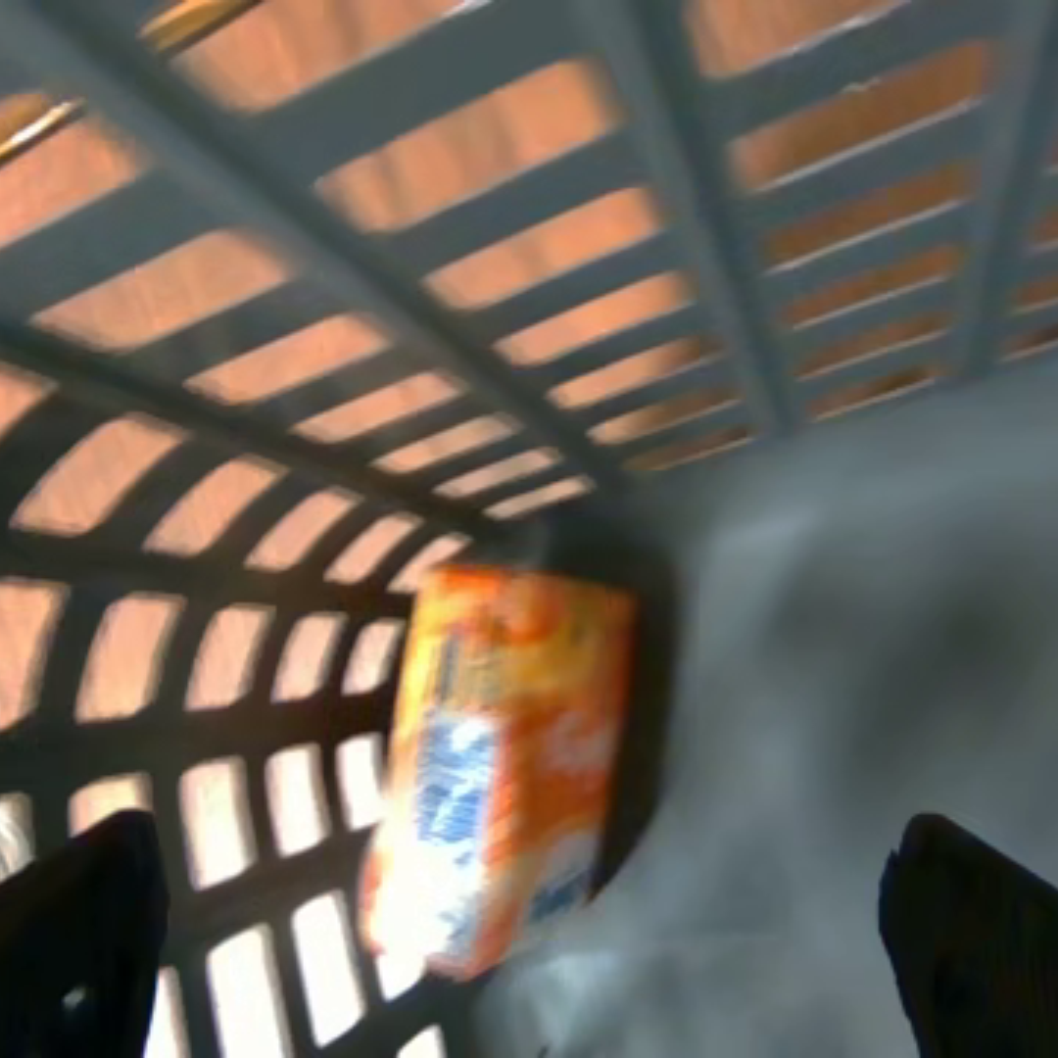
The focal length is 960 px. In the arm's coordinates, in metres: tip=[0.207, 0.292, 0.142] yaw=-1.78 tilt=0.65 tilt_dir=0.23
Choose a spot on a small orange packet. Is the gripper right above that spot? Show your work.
Small orange packet: at (515, 671)
Spot straight below the gripper: (684, 749)
Error right in the image ~ -0.024 m
Error up in the image ~ 0.017 m
Image right, in the arm's axes = (cos(yaw), sin(yaw)) = (cos(-1.78), sin(-1.78)) = (-0.208, -0.978)
Image up, in the arm's axes = (-sin(yaw), cos(yaw)) = (0.978, -0.208)
Move = error right * image right + error up * image up = -0.024 * (-0.208, -0.978) + 0.017 * (0.978, -0.208) = (0.022, 0.020) m
Target = tip + move = (0.207, 0.292) + (0.022, 0.020) = (0.229, 0.312) m
Length of the move = sqrt(0.022**2 + 0.020**2) = 0.030 m
Lined up (within 0.02 m)? 0.030 >= 0.02, so no
